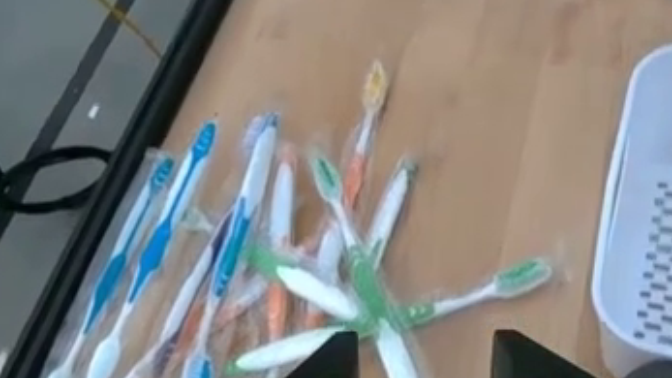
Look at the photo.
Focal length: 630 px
How far from the camera would you say pixel (155, 251) is? Use cm. Number only.
=> 38.4
Between pixel (144, 39) and pixel (57, 347), what's closest to the camera?
=> pixel (57, 347)
What depth does the camera see pixel (456, 225) at? Use cm. Number only.
=> 35.9
camera to pixel (200, 330) distance pls
Use cm. Number only.
=> 34.6
